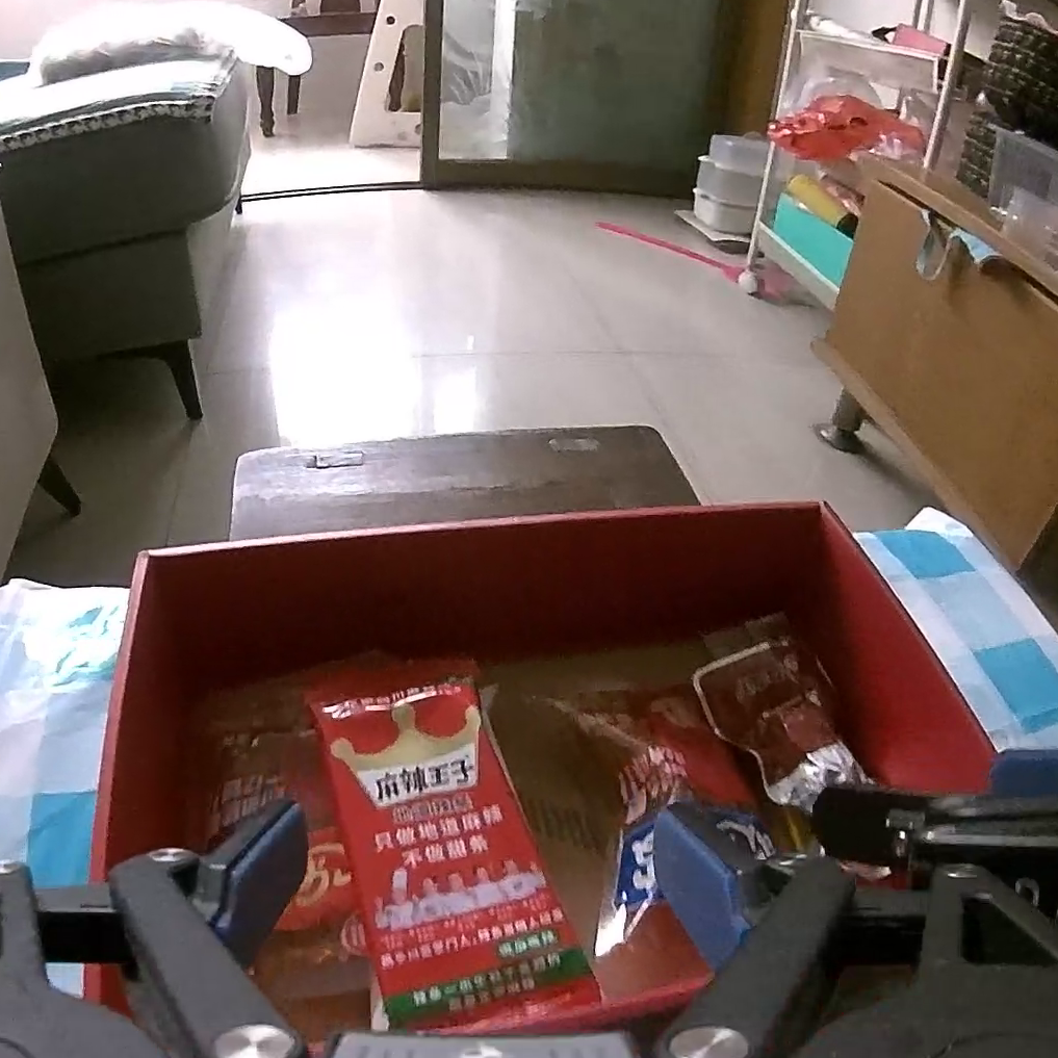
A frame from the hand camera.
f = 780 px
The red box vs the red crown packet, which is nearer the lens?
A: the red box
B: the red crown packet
B
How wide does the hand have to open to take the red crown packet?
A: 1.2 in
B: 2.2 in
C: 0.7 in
B
